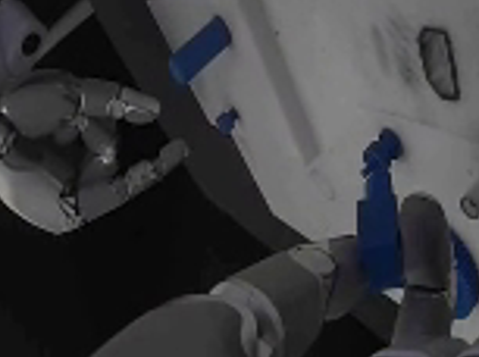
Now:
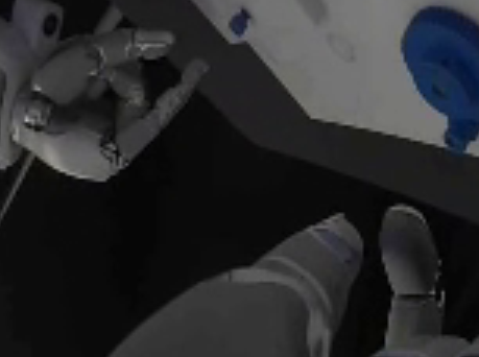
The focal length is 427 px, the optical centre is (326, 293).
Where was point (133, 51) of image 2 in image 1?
[115, 109]
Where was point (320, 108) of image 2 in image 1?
[286, 214]
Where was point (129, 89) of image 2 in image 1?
[101, 145]
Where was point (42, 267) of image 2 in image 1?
out of view
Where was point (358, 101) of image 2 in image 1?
[324, 232]
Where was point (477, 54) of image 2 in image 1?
[458, 276]
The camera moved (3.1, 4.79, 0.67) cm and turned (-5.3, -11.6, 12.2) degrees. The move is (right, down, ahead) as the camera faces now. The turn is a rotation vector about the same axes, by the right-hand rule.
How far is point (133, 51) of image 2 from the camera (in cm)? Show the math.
Match in image 1: (115, 109)
Lens distortion: too large to triangulate
Depth by eye ≈ 30.8 cm
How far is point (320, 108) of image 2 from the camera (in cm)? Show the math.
Match in image 1: (286, 214)
Lens distortion: too large to triangulate
Depth by eye ≈ 41.0 cm
